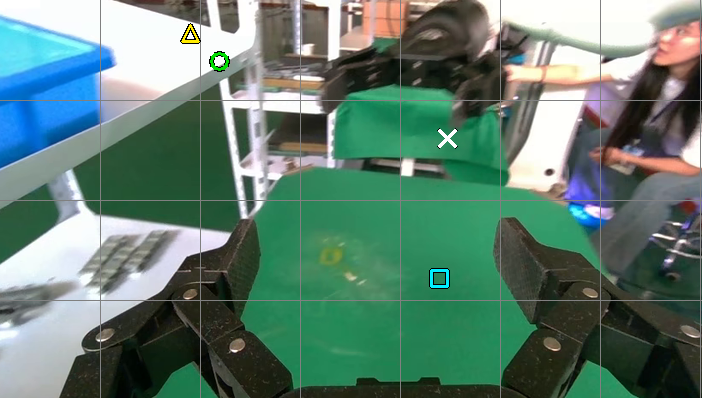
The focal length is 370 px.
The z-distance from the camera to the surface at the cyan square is 567 mm.
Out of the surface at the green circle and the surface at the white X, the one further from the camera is the surface at the white X.
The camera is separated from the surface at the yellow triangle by 585 mm.
